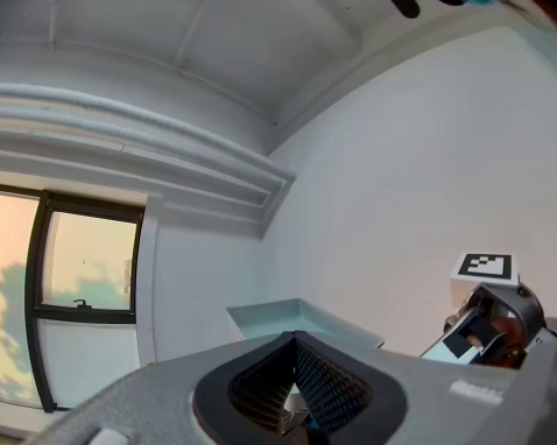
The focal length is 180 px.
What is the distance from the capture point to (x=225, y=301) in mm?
1367

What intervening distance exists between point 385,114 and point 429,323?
126.7cm

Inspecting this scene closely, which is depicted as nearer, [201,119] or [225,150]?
[225,150]

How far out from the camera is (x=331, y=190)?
121.1 cm

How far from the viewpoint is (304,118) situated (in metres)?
1.721

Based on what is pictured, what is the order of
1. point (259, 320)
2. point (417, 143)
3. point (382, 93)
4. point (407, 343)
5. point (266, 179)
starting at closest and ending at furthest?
1. point (259, 320)
2. point (407, 343)
3. point (417, 143)
4. point (382, 93)
5. point (266, 179)

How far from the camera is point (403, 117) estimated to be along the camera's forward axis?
87.0cm

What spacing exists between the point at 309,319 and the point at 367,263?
72.2 cm

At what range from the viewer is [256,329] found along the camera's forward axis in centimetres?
26.3

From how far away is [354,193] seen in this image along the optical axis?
105.0 centimetres

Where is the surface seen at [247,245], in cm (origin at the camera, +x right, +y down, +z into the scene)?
(-29.9, 21.5, 168.1)

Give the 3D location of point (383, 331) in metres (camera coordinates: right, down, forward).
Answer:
(0.531, 0.547, 0.691)

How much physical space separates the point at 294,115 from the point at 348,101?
77.1 centimetres

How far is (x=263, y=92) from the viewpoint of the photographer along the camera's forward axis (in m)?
2.067

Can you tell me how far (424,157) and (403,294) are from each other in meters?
0.726

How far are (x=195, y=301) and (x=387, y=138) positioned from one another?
1.763 metres

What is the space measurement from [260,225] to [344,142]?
1.113 meters

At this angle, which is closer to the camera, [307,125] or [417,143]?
[417,143]

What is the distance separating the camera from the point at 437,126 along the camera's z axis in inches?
27.36

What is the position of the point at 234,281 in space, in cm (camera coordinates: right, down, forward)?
(-39.1, 50.9, 147.7)

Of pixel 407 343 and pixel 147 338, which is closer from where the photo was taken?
pixel 407 343

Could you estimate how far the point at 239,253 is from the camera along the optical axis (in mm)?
1599

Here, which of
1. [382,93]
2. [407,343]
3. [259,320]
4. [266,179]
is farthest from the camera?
[266,179]
